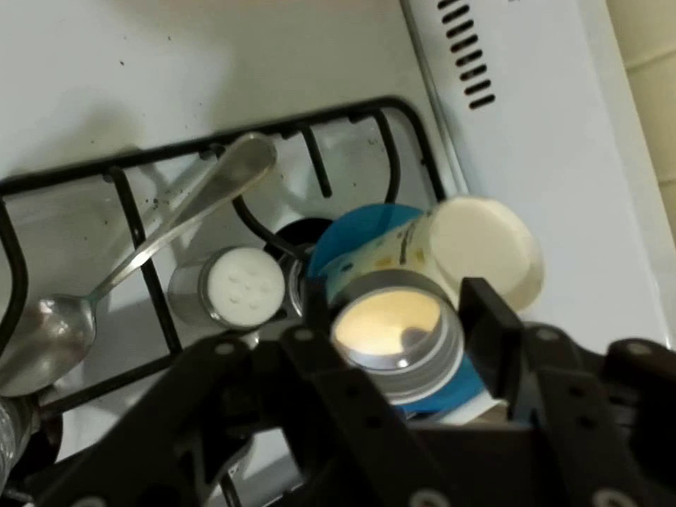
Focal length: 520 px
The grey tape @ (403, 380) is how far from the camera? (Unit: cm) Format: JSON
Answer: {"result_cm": 17.9}
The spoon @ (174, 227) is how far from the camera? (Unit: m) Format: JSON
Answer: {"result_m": 0.259}
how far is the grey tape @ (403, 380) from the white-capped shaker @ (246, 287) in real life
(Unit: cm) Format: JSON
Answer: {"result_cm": 9.6}
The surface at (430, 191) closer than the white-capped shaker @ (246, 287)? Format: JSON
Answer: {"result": false}
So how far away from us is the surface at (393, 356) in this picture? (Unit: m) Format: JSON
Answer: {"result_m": 0.178}
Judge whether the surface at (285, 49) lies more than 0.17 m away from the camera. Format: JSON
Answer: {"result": true}
